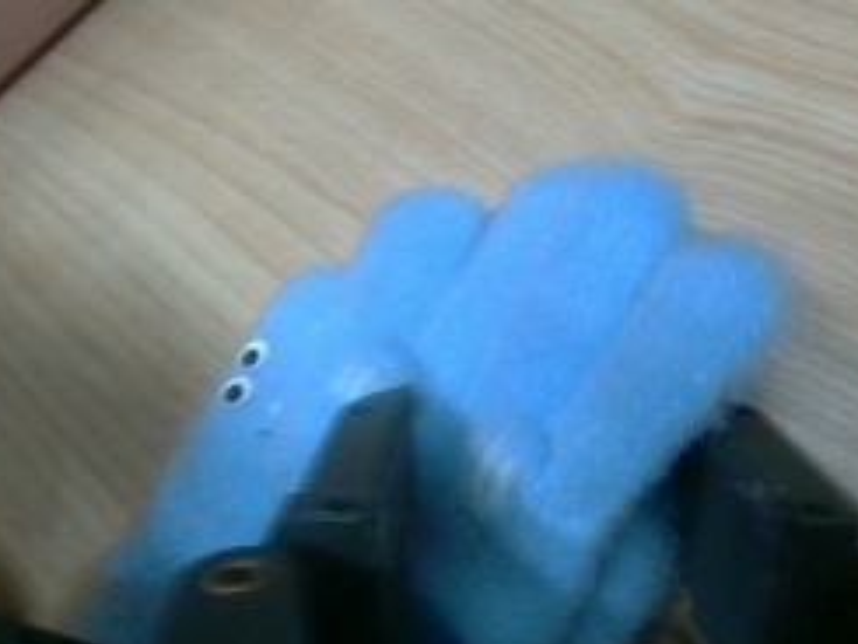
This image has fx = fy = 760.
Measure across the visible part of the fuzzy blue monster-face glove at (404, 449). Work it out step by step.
Physical size ≈ 6.5 cm
Edges: (246, 345), (653, 612)
Size in pixels = √((653 - 246)² + (612 - 345)²) = 487 px
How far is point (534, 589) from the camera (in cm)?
8.1
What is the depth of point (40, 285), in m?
0.166
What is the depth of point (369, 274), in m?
0.102
